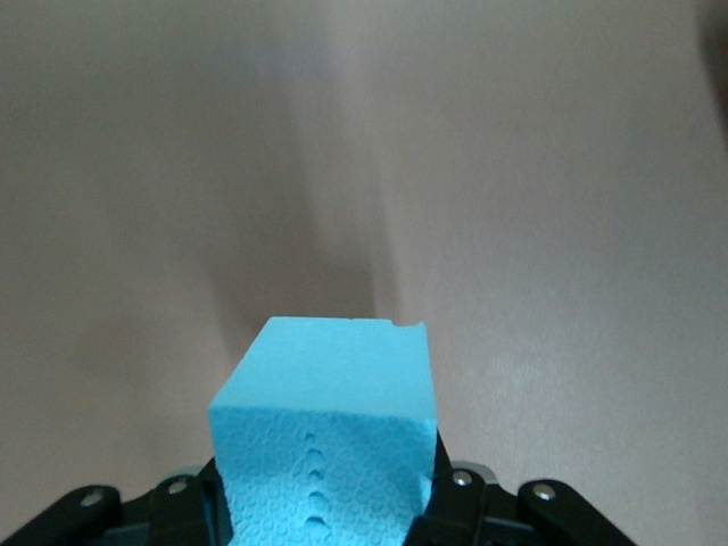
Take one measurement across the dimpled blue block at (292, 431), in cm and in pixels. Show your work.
True span ≈ 5.7 cm
Edge pixels: (212, 431), (436, 431)
Apparent span = 436 - 212 = 224 px
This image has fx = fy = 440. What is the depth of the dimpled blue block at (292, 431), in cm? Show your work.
Depth = focal length · true span / apparent span = 440 · 5.7 / 224 = 11.2 cm
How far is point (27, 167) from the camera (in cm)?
22.5
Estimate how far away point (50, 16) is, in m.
0.218
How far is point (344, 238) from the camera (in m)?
0.221
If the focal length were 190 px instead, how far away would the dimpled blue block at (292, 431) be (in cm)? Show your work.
Depth = focal length · true span / apparent span = 190 · 5.7 / 224 = 4.8 cm
